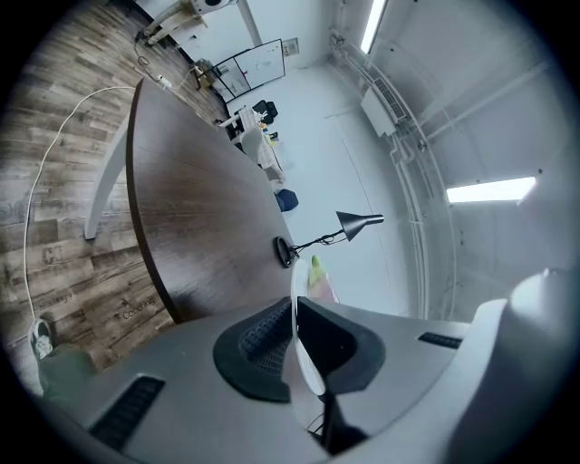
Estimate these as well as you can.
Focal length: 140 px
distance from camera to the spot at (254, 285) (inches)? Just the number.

12.2

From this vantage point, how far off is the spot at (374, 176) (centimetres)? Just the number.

250.5

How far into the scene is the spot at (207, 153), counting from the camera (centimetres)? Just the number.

29.3

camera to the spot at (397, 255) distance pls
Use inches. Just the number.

102.5

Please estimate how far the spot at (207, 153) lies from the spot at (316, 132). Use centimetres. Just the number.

301.7

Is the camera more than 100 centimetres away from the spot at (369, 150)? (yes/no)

yes

